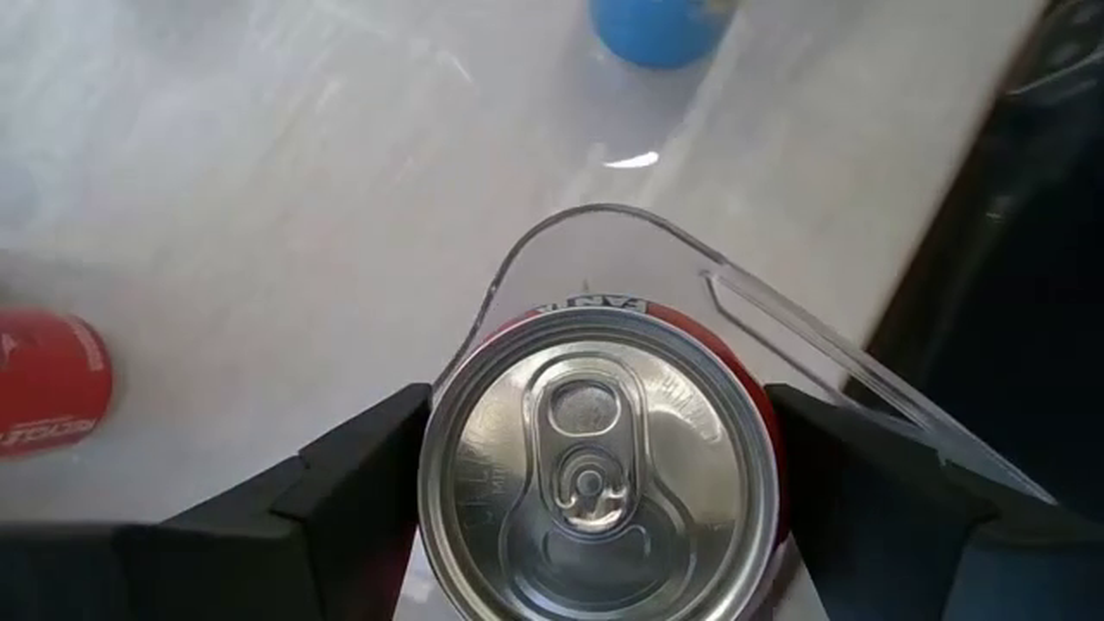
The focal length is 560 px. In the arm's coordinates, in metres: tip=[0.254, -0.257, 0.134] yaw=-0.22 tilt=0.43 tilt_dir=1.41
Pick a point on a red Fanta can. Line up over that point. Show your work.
Red Fanta can: pixel (595, 466)
Where the gripper would land: (607, 412)
Error right in the image: about -0.003 m
Error up in the image: about -0.006 m
Image right, in the arm's axes = (cos(yaw), sin(yaw)) = (cos(-0.22), sin(-0.22)) = (0.976, -0.218)
Image up, in the arm's axes = (-sin(yaw), cos(yaw)) = (0.218, 0.976)
Move = error right * image right + error up * image up = -0.003 * (0.976, -0.218) + (-0.006) * (0.218, 0.976) = (-0.004, -0.005) m
Goal = tip + move = (0.254, -0.257) + (-0.004, -0.005) = (0.250, -0.262) m
Length of the move = sqrt((-0.004)^2 + (-0.005)^2) = 0.006 m
Lined up before the move (within 0.02 m)? 0.006 < 0.02, so yes
